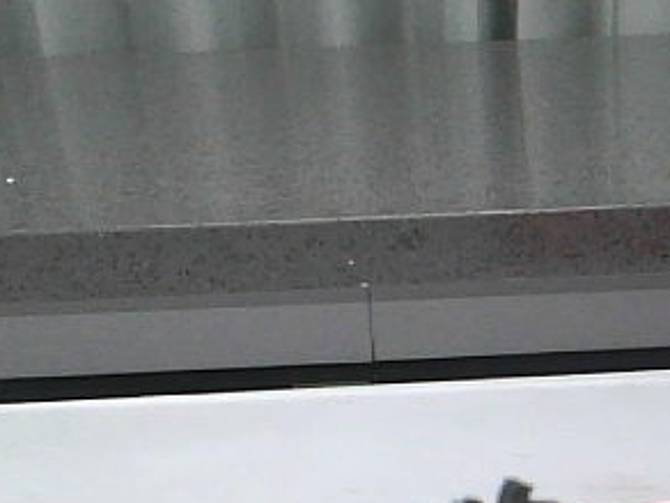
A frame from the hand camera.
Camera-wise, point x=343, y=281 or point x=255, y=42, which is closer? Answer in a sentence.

Point x=343, y=281 sits closer.

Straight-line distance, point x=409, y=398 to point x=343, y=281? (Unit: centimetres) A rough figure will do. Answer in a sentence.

It comes to 7 cm.

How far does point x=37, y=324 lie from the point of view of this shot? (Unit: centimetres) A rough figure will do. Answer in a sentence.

That's 66 cm.

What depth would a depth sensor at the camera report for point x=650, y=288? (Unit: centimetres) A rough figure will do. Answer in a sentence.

The camera is 62 cm from point x=650, y=288.

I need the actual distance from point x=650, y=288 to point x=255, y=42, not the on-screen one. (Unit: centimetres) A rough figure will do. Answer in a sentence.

That's roughly 73 cm.

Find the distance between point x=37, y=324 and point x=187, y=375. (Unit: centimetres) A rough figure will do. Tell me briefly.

Close to 9 cm.

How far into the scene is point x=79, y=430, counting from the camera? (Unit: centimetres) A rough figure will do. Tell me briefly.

Approximately 62 cm.

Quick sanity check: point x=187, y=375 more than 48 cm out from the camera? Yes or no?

Yes

